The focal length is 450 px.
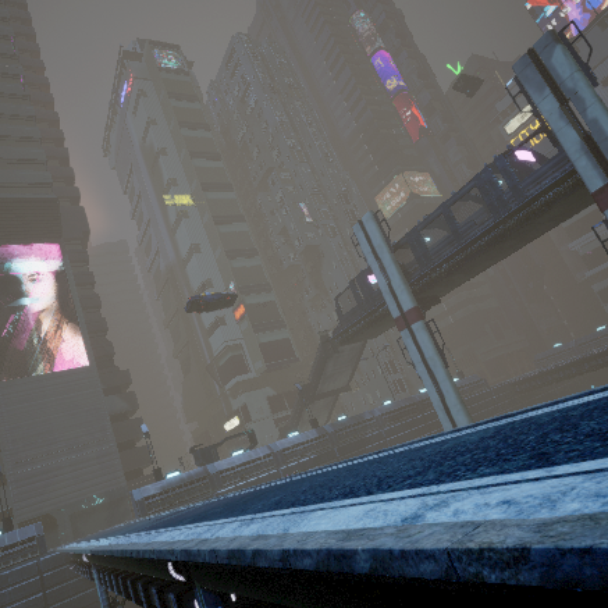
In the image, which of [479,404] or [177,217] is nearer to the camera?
[479,404]

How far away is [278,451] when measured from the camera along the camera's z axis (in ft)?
120

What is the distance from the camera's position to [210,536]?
478cm

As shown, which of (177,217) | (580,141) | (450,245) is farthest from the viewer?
(177,217)

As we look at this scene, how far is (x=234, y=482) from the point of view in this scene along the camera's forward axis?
34318 millimetres

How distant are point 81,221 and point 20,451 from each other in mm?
28102

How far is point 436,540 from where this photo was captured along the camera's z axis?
1.73 meters

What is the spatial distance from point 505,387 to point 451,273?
30.1m

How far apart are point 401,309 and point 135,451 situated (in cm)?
3021

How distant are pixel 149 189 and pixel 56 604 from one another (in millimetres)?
65623

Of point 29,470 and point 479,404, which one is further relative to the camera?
point 479,404

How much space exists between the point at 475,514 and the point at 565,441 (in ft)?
4.23

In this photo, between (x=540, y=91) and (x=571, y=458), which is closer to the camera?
(x=571, y=458)

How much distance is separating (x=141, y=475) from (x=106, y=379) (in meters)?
10.7

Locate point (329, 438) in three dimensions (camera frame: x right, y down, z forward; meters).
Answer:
(2.16, 12.29, 39.78)

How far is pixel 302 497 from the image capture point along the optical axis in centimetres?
524

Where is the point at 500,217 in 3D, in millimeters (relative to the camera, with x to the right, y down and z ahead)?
(11205, -4857, 27640)

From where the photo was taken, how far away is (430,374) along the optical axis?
31.4 metres

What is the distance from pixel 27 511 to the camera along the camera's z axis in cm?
3392

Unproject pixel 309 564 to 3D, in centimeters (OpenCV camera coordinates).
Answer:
(3, 143, 233)

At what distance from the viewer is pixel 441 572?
163 centimetres

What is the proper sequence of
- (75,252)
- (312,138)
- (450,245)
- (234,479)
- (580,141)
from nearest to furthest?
(580,141), (450,245), (234,479), (75,252), (312,138)

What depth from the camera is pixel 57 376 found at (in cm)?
4005
